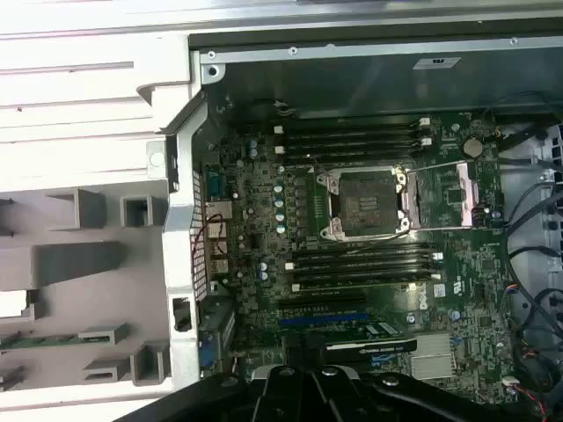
Measured in 3D, the distance from point <95, 306> to point <519, 269> is 45.7 cm.
From point <534, 127> to the load plate at pixel <449, 194> it is 12.5 cm.
From where the picture was taken, the load plate at pixel <449, 194> is about 36.5 cm away.
From where the picture was taken, point <513, 141> is about 37.6 cm away.
Point <489, 287> sits 36.1 cm from the camera.
Between point <519, 269> and point <333, 65>, the one that comes first in depth is point <333, 65>.
Seen from the camera, point <433, 357> lies at a depth of 35.1 cm.
In the real scene, point <513, 141> and point <433, 357> are separated by 24.7 cm, point to point.
